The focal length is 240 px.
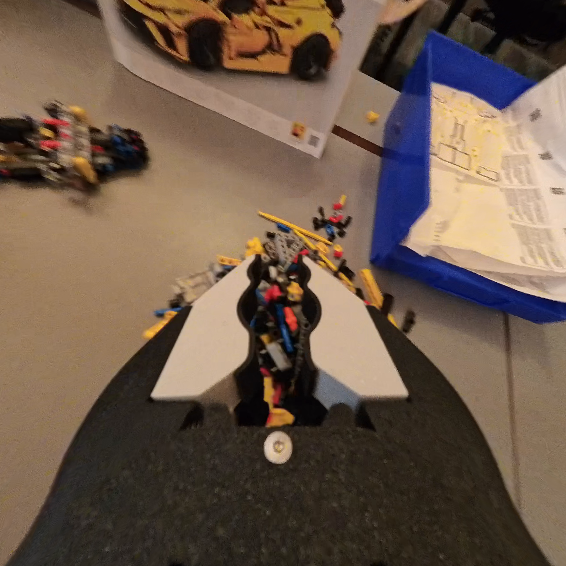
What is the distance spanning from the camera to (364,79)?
1.329ft

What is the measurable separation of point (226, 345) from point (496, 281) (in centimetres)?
27.6

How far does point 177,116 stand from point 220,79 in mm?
65

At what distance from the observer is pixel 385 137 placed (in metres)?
0.350

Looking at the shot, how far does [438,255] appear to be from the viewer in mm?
231

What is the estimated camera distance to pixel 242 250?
24.5cm

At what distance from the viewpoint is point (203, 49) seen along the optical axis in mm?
249

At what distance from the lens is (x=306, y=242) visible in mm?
259

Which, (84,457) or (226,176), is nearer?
(84,457)

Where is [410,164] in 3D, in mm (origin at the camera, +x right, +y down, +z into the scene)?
(125, -116, 235)

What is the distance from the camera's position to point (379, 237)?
0.265 meters

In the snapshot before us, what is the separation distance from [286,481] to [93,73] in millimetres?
423

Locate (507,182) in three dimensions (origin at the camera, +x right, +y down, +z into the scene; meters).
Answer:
(0.263, -0.118, 0.280)

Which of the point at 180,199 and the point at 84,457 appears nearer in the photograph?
the point at 84,457

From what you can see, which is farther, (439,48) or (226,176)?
(439,48)

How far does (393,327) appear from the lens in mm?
85

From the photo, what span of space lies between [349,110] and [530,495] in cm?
50.1
